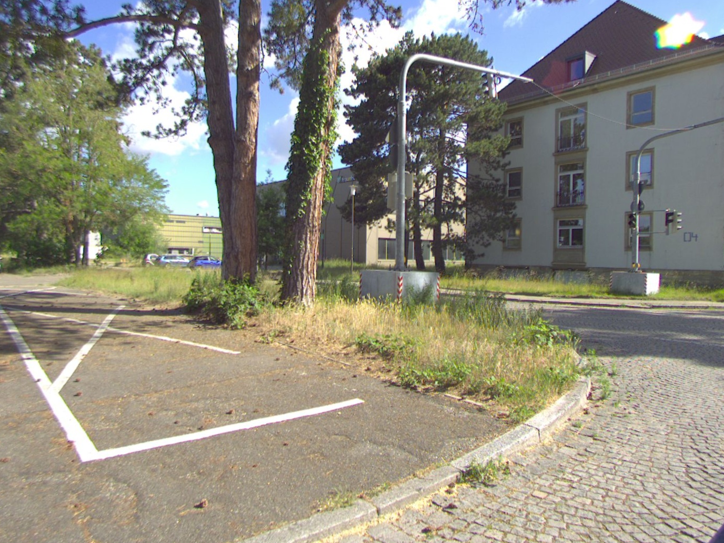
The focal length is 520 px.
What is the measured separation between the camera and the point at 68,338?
7.67 metres

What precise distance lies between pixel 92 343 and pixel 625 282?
828 inches

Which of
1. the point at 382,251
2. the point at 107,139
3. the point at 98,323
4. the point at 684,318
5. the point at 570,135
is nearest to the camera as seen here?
the point at 98,323

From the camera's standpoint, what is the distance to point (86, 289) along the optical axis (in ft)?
55.6

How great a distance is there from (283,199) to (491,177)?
28701 mm

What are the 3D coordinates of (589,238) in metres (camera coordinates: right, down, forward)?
(14.17, -2.01, 33.56)

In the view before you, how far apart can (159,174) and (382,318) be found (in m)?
33.9

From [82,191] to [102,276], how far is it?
16126 mm

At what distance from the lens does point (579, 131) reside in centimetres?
3721

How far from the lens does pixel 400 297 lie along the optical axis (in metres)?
11.1

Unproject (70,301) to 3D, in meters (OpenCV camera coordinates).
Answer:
(-7.04, 0.70, 12.20)

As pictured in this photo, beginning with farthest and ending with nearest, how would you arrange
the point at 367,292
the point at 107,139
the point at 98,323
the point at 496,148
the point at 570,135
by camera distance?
the point at 107,139 → the point at 570,135 → the point at 496,148 → the point at 367,292 → the point at 98,323

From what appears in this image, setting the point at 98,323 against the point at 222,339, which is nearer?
the point at 222,339

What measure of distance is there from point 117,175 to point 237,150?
90.0ft

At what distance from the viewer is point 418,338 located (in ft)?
26.2

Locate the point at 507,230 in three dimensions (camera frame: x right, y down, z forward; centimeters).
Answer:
(1038, -288, 3818)

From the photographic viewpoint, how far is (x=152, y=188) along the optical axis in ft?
121

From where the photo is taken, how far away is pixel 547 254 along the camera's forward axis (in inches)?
1408

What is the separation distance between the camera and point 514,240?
3890cm

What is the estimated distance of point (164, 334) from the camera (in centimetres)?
823

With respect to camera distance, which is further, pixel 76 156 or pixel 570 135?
pixel 76 156

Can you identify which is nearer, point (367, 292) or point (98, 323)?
point (98, 323)

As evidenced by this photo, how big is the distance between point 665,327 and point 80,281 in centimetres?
1948
